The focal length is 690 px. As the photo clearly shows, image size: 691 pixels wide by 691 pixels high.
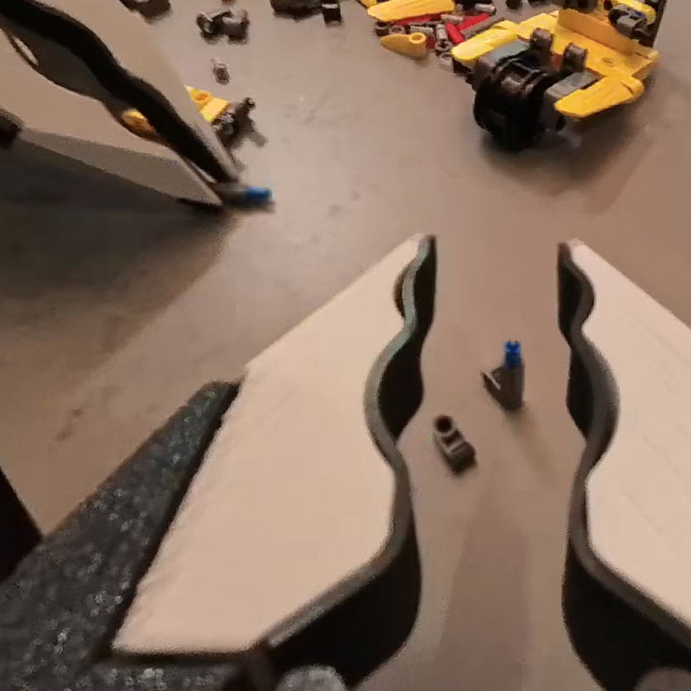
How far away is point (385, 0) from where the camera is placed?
0.33 metres

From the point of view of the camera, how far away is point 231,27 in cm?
32.9

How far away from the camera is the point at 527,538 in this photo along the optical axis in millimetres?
191

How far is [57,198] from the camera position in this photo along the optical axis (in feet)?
0.97

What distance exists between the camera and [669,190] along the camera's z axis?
0.798 ft
